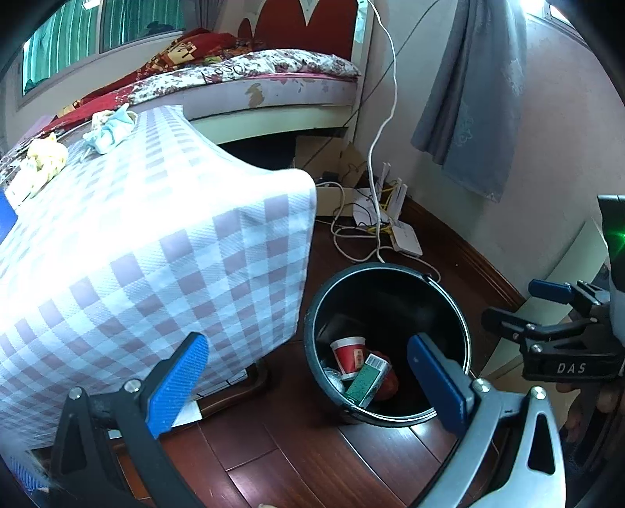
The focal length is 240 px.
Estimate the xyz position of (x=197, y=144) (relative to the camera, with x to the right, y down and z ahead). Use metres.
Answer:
(-0.088, -0.101, 0.164)

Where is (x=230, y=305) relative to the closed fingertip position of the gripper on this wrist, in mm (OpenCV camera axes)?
(-54, -7, 34)

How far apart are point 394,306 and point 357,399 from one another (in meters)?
0.180

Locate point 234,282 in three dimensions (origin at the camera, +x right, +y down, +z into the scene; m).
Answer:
(-0.046, 0.010, 0.151)

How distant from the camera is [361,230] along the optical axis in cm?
77.7

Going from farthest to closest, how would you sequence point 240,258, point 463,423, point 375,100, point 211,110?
point 375,100, point 211,110, point 240,258, point 463,423

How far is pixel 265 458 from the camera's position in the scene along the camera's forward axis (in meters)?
0.341

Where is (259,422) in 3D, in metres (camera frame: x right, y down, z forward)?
(-0.090, 0.304, 0.390)

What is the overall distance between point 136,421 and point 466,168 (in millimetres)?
663

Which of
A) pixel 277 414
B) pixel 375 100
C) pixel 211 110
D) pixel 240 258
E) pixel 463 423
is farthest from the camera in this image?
pixel 375 100

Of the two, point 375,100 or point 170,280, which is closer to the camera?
point 170,280

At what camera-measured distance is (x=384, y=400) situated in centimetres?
41.4

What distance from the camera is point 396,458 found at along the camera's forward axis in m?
0.340

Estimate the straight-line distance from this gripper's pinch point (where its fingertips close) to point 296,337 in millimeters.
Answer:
413

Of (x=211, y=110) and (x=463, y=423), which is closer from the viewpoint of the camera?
(x=463, y=423)

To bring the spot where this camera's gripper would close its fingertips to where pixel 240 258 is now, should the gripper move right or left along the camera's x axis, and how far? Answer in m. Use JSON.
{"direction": "left", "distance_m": 0.039}

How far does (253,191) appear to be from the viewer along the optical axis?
123mm

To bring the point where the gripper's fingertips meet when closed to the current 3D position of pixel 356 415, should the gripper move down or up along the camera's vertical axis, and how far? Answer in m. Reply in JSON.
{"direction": "down", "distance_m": 0.118}

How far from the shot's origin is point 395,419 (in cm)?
20.3

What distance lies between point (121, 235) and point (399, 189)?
80.3 cm

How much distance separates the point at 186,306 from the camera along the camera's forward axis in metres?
0.136

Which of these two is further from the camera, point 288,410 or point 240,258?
point 288,410

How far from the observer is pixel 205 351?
0.107 meters

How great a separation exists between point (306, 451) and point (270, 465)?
7.5cm

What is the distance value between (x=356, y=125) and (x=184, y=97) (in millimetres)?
712

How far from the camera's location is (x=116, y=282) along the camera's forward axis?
0.307 feet

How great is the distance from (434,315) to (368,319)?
0.134m
